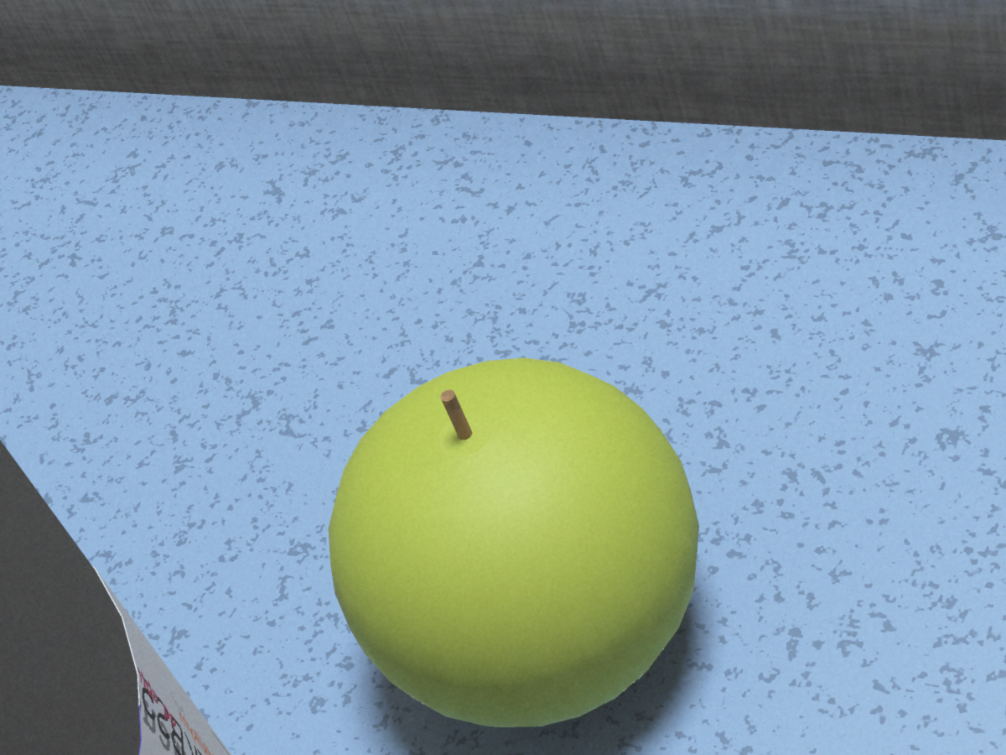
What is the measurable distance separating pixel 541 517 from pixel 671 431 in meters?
0.08

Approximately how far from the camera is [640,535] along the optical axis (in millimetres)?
319

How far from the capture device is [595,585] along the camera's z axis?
31.5 centimetres

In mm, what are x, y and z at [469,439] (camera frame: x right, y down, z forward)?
(-6, 10, 322)

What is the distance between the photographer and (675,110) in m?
0.50

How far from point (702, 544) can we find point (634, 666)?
48 mm

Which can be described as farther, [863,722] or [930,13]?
[930,13]

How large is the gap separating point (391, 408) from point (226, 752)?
5.11 inches

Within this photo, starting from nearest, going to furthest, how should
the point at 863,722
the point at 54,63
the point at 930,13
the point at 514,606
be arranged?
the point at 514,606 → the point at 863,722 → the point at 930,13 → the point at 54,63

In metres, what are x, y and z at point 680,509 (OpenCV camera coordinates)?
(0.030, 0.023, 0.330)

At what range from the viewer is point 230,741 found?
1.216 ft

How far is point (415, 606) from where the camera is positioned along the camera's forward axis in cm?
31.7

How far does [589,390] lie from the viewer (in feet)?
1.09

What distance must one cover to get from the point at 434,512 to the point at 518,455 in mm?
17

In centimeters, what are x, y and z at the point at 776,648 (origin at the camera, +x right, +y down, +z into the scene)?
(5.0, 5.0, 35.1)

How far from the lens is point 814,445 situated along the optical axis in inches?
14.93

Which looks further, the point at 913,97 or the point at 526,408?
the point at 913,97

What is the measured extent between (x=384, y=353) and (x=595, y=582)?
0.13m

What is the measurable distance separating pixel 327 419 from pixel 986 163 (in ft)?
0.51

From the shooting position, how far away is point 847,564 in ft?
1.18

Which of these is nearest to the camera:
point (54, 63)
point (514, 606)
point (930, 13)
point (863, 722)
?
point (514, 606)

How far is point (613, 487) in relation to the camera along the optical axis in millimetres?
319
